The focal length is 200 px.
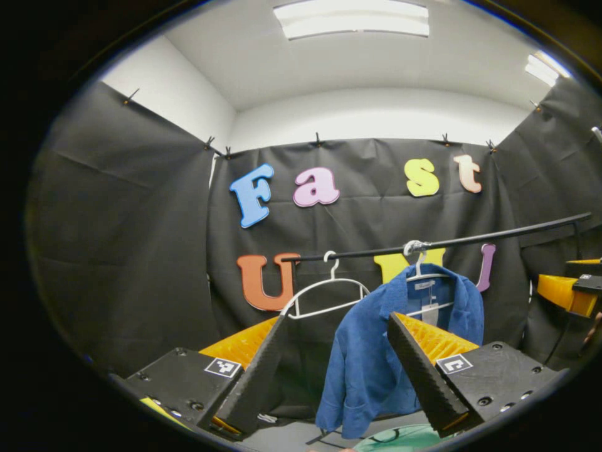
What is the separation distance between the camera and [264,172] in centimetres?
101.7

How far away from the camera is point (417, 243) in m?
0.387

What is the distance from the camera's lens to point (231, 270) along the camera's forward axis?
90.8 cm

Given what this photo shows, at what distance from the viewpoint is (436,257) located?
73.1cm

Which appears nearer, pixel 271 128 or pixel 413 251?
pixel 413 251

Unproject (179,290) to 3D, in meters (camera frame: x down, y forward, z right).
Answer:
(0.303, 0.704, -0.537)

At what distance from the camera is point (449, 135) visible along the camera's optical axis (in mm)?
903

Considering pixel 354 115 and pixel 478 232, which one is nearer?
pixel 478 232

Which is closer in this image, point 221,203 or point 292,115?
point 221,203

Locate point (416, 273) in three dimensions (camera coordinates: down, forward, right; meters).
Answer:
(0.118, 0.369, 0.246)

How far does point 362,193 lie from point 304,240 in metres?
0.370

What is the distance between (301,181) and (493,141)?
142.0 centimetres

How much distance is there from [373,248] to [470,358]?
808 mm

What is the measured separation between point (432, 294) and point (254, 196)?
89.0cm

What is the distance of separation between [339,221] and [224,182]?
0.684 metres

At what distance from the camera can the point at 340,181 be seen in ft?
3.090

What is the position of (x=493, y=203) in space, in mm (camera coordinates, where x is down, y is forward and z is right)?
(-143, 654, 953)

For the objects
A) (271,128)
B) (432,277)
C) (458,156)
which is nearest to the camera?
(432,277)

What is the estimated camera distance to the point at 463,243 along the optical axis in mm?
306

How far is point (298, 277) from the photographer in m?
0.848

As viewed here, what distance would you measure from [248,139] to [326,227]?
5.481 feet

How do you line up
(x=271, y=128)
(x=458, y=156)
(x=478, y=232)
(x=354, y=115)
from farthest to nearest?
(x=271, y=128) → (x=354, y=115) → (x=458, y=156) → (x=478, y=232)

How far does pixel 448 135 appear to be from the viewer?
0.907 meters
